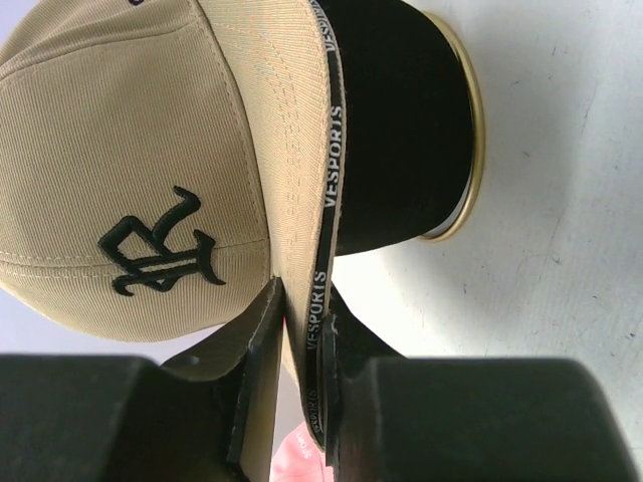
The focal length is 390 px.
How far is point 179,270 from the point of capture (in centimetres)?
15.9

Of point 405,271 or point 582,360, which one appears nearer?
point 582,360

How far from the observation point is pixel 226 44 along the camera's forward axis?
0.147 meters

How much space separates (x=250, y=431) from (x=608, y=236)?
141mm

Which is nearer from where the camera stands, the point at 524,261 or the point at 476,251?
the point at 524,261

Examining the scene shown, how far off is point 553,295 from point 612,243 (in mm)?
39

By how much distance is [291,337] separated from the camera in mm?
125

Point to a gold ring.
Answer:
(472, 132)

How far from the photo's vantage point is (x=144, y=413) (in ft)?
0.118

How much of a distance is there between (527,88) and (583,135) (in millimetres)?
32

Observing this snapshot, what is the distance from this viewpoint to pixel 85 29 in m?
0.148

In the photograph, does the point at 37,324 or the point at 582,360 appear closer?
the point at 582,360

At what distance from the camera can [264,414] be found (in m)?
0.085

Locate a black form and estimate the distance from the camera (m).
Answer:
[402,121], 0.182 m

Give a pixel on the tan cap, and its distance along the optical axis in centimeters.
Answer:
(122, 151), 14.7 centimeters

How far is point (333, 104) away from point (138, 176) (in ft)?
0.300

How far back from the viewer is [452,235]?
237mm

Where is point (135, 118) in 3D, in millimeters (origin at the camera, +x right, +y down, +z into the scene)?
(-71, -48, 147)

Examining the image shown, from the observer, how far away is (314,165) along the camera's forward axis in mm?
99

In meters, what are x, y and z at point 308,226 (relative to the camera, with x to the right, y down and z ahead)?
(-0.003, -0.005, 0.105)
